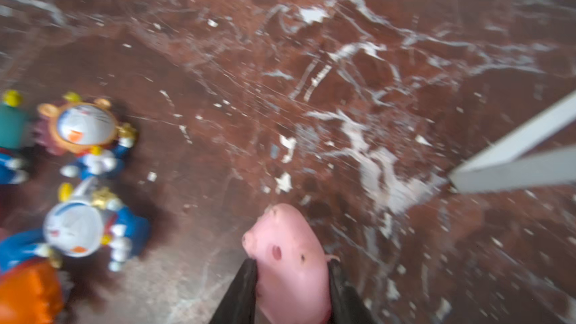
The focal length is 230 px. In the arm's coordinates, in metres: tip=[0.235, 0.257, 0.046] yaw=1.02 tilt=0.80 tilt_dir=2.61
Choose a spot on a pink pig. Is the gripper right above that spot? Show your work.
Pink pig: pixel (281, 243)
Where the gripper would land: (285, 269)
Offset right in the picture ≈ -0.001 m
Offset up in the picture ≈ 0.010 m
Picture right, in the arm's axes = (cos(yaw), sin(yaw)) = (cos(1.02), sin(1.02)) = (0.523, 0.852)
Picture up, in the arm's axes = (-sin(yaw), cos(yaw)) = (-0.852, 0.523)
Move = offset right × picture right + offset up × picture up = -0.001 × (0.523, 0.852) + 0.010 × (-0.852, 0.523) = (-0.009, 0.004) m
New position = tip + move = (0.235, 0.257) + (-0.009, 0.004) = (0.226, 0.261) m
Distance to move = √((-0.009)² + 0.004²) = 0.010 m
Lined up (within 0.02 m)? 0.010 < 0.02, so yes
